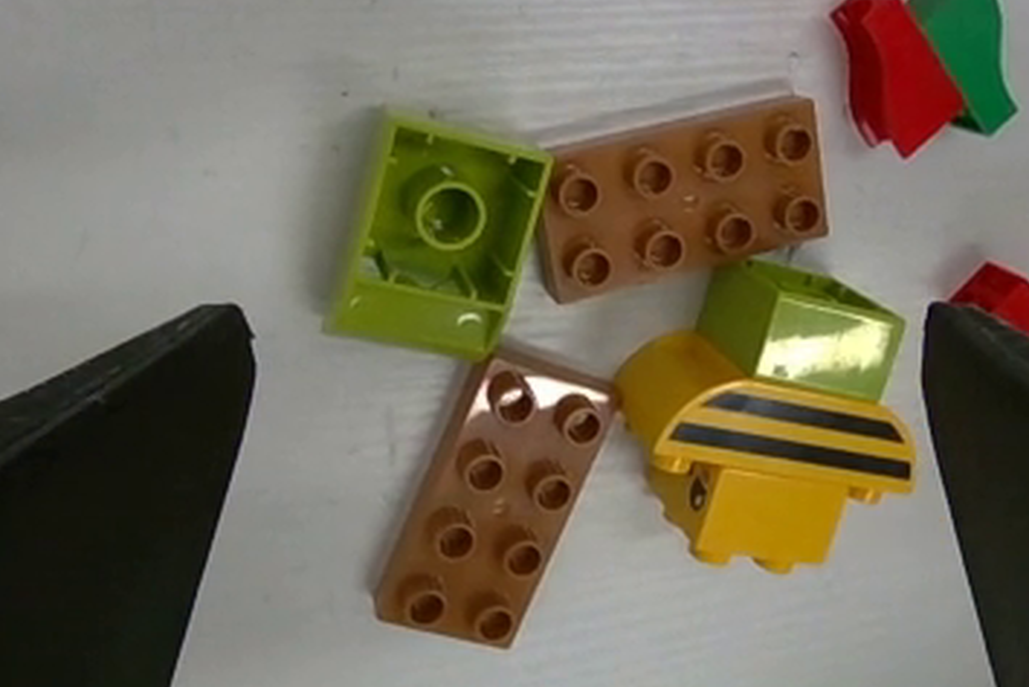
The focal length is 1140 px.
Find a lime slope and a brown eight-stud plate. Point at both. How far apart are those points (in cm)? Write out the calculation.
Lime slope: pixel (801, 329), depth ≈ 23.1 cm
Brown eight-stud plate: pixel (682, 195), depth ≈ 23.9 cm
Offset in the image plane ≈ 3.6 cm
Depth offset = 23.9 − 23.1 = 0.8 cm
Total distance = √(offset in the image plane² + depth offset²) = √(3.6² + 0.8²) = 3.7 cm
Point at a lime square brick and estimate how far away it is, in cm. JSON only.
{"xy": [442, 233], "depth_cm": 21.7}
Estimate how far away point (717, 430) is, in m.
0.231
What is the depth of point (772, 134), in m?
0.241
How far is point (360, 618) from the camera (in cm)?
24.9
